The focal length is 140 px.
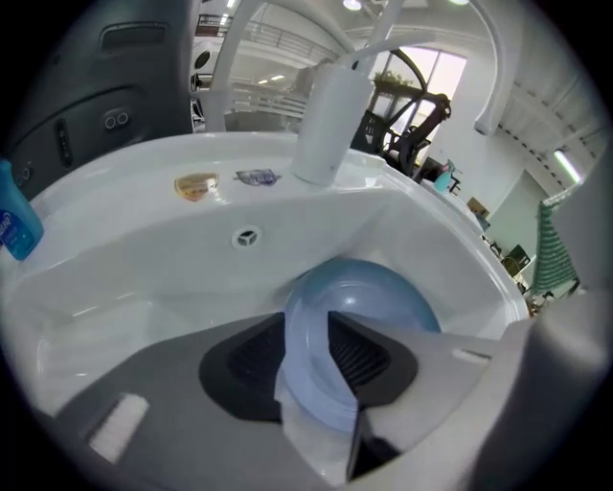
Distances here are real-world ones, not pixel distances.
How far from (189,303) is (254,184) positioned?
126 mm

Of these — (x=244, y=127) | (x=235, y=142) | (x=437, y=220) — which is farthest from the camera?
(x=244, y=127)

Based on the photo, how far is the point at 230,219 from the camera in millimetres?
98

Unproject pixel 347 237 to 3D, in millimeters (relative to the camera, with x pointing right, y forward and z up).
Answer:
(62, 227, 11)

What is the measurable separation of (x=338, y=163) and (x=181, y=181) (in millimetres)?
147

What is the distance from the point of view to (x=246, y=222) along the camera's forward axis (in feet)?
0.36

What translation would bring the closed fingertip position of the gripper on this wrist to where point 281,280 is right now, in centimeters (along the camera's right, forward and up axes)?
(-4.4, 7.3, 0.6)

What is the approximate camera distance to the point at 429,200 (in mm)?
230

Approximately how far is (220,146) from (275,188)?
83 mm

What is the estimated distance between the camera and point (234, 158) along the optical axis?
0.13 meters

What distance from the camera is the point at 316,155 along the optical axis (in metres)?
0.12

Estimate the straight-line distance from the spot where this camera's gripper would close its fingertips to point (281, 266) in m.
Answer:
0.07

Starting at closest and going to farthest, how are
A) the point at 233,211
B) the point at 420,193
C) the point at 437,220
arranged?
the point at 233,211, the point at 437,220, the point at 420,193

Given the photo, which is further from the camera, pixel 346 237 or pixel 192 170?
pixel 346 237

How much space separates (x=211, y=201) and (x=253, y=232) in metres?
0.04

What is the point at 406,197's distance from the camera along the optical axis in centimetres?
23.9

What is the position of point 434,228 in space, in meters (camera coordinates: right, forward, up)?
(0.225, 0.209, 0.027)

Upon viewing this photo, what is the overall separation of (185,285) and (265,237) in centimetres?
8.4

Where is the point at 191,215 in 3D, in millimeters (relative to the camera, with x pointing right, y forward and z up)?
(-78, 79, 19)

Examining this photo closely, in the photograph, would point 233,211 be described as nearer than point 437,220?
Yes

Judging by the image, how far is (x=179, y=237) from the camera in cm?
7.9

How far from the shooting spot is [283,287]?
0.19 m

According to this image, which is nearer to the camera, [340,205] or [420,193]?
[340,205]

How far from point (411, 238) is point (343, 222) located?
16.2 centimetres

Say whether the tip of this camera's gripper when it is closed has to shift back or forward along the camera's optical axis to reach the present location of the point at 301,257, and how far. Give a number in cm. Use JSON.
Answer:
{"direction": "forward", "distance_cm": 7.2}

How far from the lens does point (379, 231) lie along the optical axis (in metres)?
0.28

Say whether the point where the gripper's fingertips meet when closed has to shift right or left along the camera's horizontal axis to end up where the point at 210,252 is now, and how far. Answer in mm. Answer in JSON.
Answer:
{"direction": "left", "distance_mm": 86}
